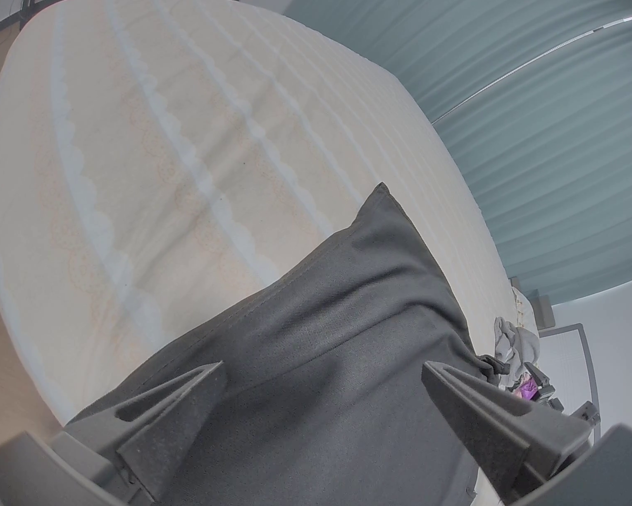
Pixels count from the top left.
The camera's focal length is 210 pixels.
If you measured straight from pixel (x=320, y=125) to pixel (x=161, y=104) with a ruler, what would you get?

182 mm.

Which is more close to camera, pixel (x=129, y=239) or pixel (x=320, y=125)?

Pixel (x=129, y=239).

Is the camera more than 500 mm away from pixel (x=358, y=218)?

Nope.

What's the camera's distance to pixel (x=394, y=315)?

206 mm.

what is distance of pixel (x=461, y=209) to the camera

614 mm.

